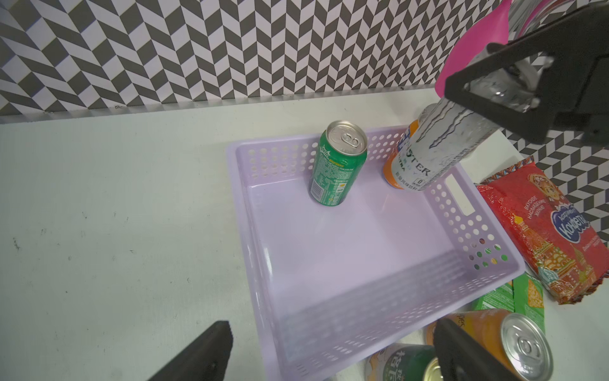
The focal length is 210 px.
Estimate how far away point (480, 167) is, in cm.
48.9
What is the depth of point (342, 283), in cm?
30.0
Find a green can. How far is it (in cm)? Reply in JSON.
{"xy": [337, 163], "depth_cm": 26.4}
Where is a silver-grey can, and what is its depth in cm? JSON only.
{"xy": [438, 144], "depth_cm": 22.1}
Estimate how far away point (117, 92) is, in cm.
34.6
